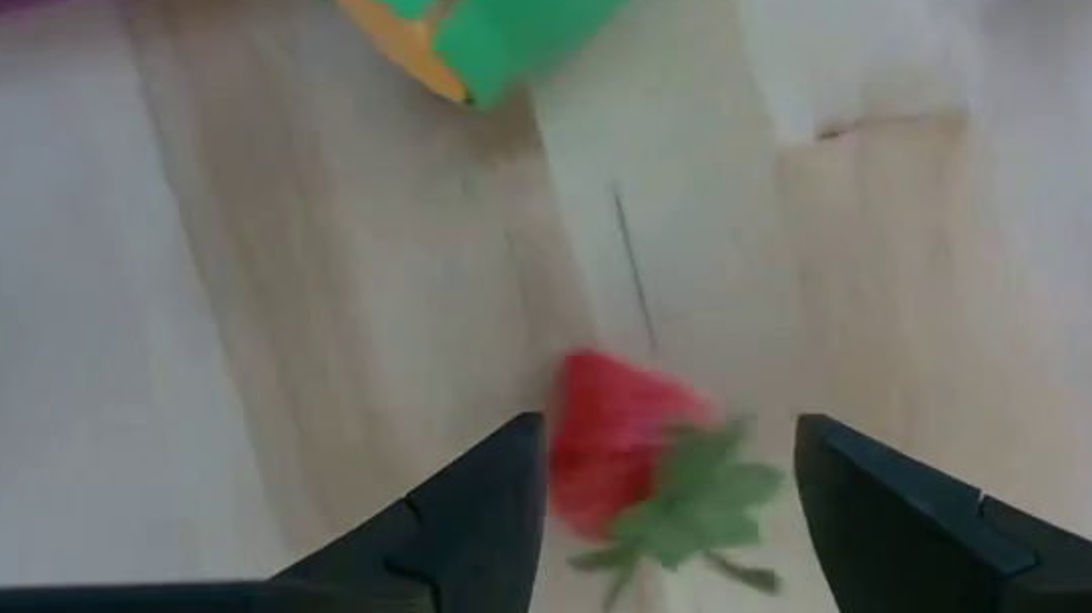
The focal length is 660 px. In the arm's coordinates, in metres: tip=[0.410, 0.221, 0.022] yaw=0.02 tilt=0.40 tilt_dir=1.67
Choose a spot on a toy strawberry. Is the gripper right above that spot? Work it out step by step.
Toy strawberry: at (614, 459)
Where the gripper would land: (683, 428)
Offset right in the image ≈ -0.013 m
Offset up in the image ≈ -0.006 m
Image right, in the arm's axes = (cos(yaw), sin(yaw)) = (cos(0.02), sin(0.02)) = (1.000, 0.020)
Image up, in the arm's axes = (-sin(yaw), cos(yaw)) = (-0.020, 1.000)
Move = offset right × image right + offset up × image up = -0.013 × (1.000, 0.020) + (-0.006) × (-0.020, 1.000) = (-0.013, -0.006) m
Goal = tip + move = (0.410, 0.221) + (-0.013, -0.006) = (0.397, 0.215) m
Length of the move = √((-0.013)² + (-0.006)²) = 0.014 m
Lined up (within 0.02 m)? 0.014 < 0.02, so yes
